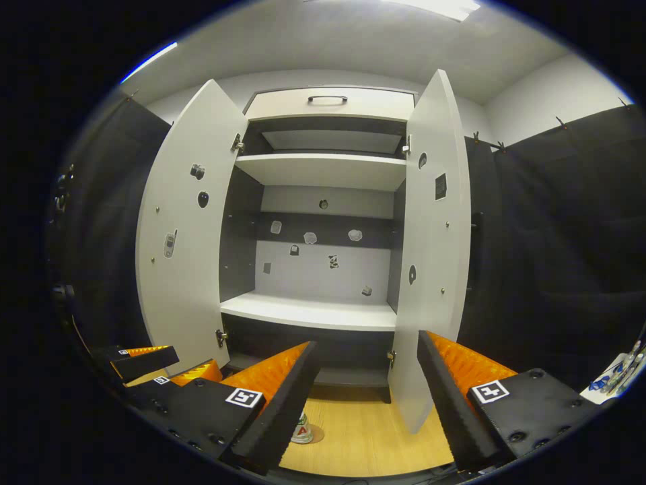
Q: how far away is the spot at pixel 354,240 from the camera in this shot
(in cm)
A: ~76.5 cm
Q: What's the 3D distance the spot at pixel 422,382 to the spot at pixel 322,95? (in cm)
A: ~84.9 cm
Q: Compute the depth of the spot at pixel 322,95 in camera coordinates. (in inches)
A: ~20.7 in
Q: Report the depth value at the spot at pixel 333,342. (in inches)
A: ~26.6 in
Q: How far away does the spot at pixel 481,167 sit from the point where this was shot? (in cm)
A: ~95.9 cm
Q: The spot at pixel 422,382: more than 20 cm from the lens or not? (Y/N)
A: Y
